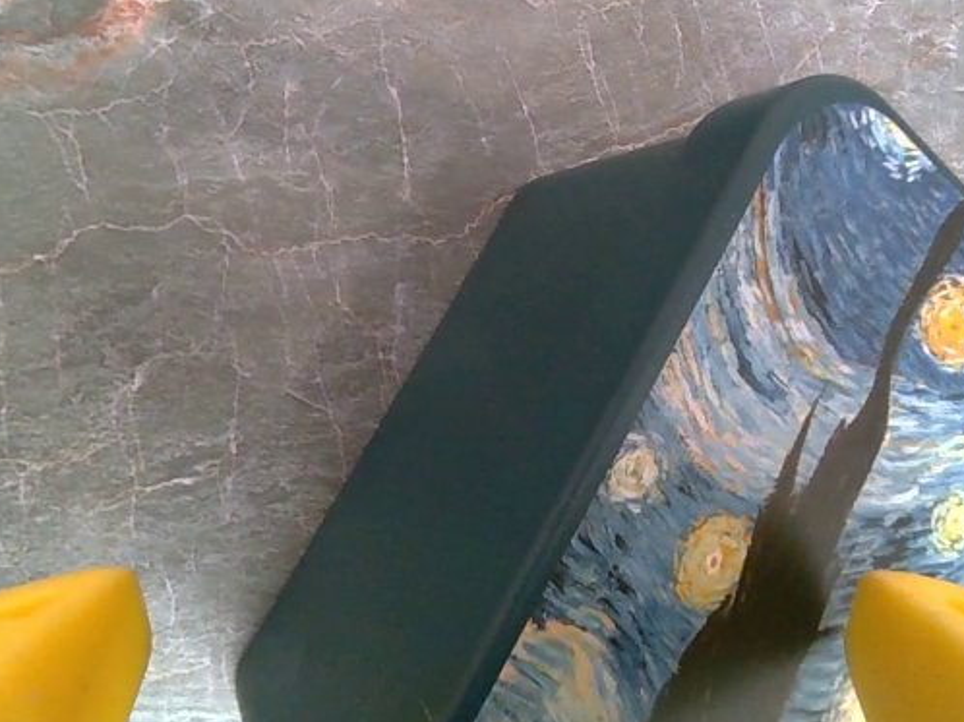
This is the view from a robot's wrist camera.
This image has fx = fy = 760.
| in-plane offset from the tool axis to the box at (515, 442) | right by 0.2 centimetres, up by 1.8 centimetres |
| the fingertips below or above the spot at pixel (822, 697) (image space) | above |
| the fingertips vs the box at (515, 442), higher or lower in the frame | lower |
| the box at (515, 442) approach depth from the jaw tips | 1.0 centimetres |
